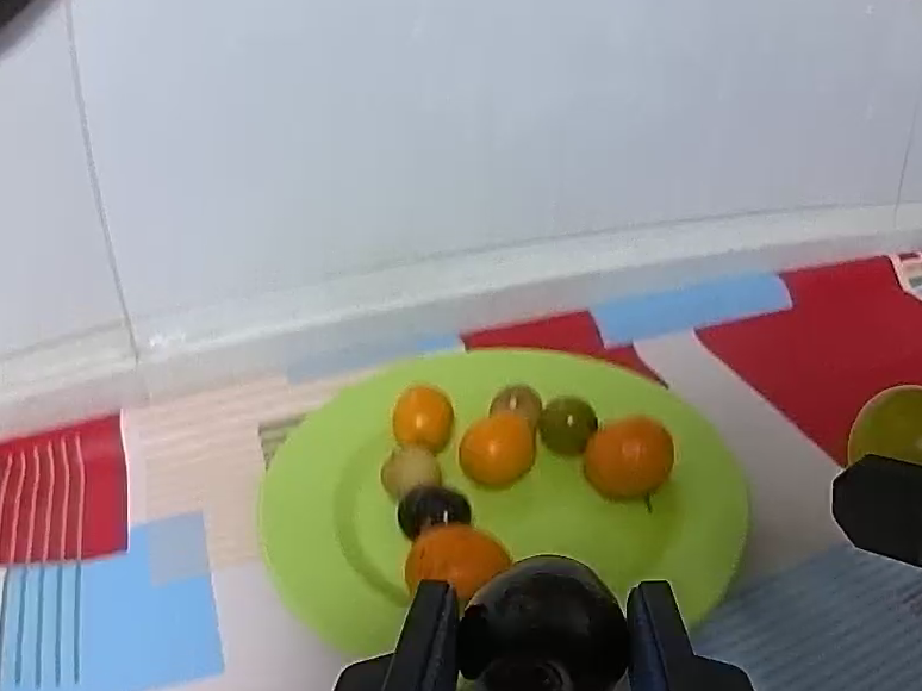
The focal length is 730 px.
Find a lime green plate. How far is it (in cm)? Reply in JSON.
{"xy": [335, 545], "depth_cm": 29.6}
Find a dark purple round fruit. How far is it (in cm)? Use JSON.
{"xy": [428, 508], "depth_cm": 29.4}
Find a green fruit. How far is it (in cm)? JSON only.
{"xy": [917, 427], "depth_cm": 12.8}
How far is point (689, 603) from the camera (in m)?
0.269
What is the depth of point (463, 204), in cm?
40.6
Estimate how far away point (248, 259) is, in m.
0.369
